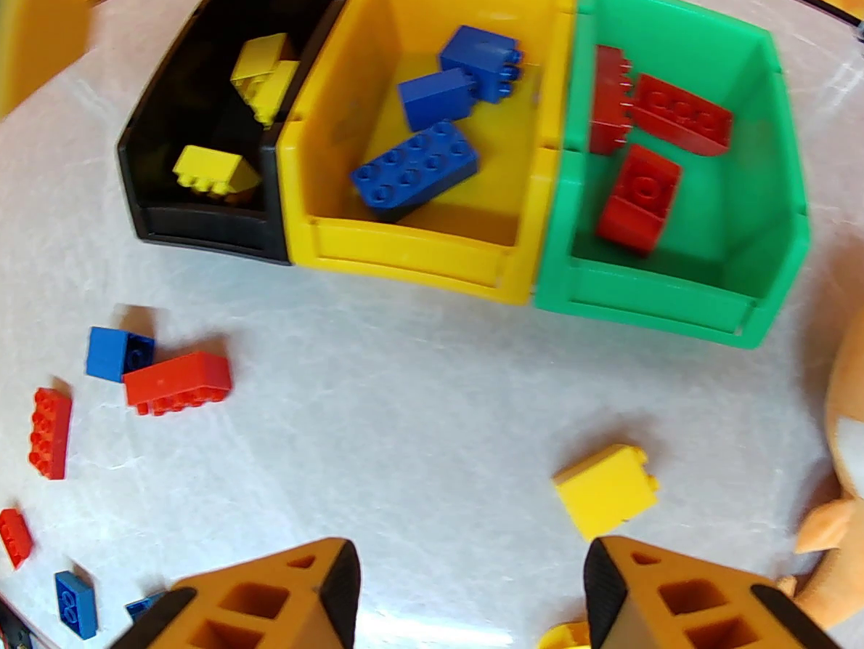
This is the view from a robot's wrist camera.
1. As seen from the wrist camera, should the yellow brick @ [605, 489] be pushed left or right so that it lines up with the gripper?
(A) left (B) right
(A)
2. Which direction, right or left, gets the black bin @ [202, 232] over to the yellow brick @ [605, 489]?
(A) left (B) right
(B)
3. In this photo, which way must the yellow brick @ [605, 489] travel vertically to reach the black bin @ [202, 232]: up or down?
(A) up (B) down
(A)
